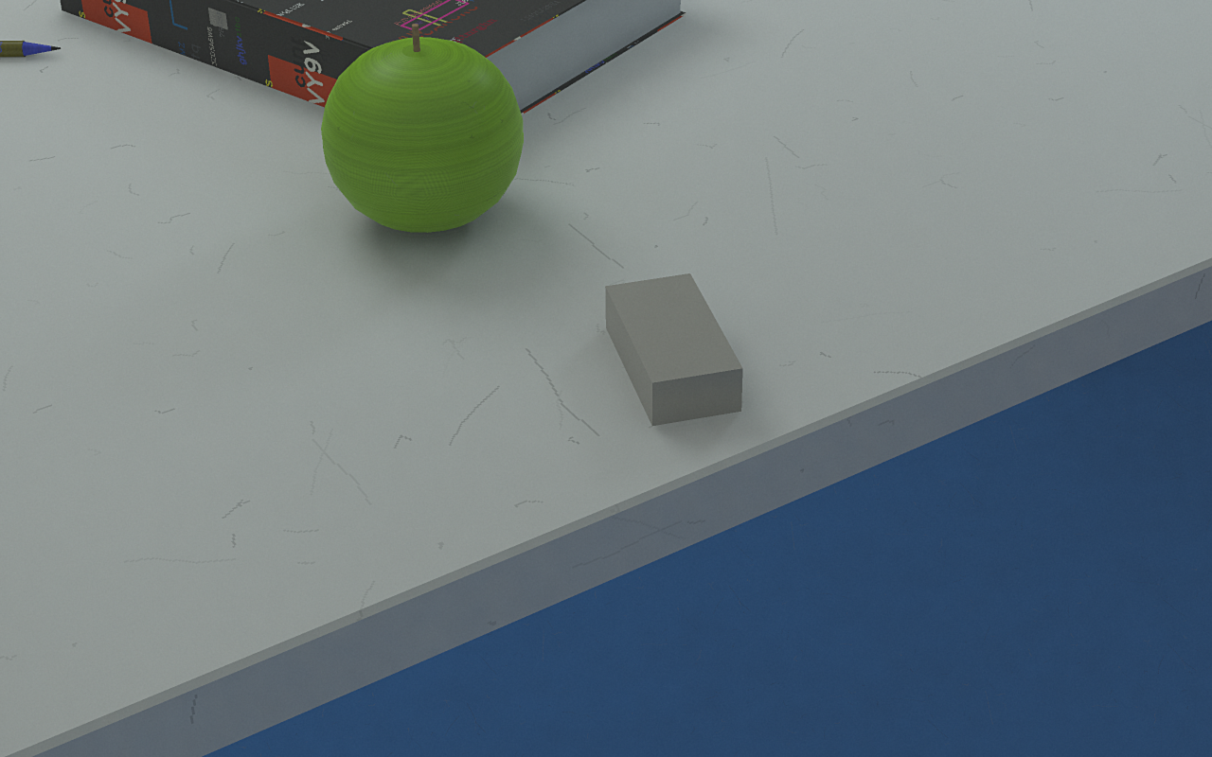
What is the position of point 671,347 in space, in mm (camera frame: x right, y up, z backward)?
(22, 10, -682)

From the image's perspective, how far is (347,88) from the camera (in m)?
0.747

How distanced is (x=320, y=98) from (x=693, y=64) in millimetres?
161

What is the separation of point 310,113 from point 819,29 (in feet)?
0.758

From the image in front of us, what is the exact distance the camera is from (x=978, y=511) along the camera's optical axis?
2126 mm

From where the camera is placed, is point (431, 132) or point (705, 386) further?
point (431, 132)

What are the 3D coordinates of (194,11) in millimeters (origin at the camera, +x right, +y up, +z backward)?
(-177, 158, -886)

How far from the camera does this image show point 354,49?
834 millimetres

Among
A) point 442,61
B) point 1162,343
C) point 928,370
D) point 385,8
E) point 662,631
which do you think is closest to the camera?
point 928,370

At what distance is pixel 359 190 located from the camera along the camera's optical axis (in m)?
0.749

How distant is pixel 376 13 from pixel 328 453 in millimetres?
258

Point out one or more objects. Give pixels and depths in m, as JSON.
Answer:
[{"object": "block", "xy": [673, 349], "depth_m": 0.681}]

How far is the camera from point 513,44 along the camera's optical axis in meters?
0.837

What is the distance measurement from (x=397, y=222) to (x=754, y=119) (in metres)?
0.174

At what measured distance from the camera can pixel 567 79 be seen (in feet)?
2.877

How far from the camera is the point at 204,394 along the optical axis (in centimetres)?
69.4

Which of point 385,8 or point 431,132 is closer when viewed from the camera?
point 431,132

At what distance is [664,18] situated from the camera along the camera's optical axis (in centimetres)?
92.3
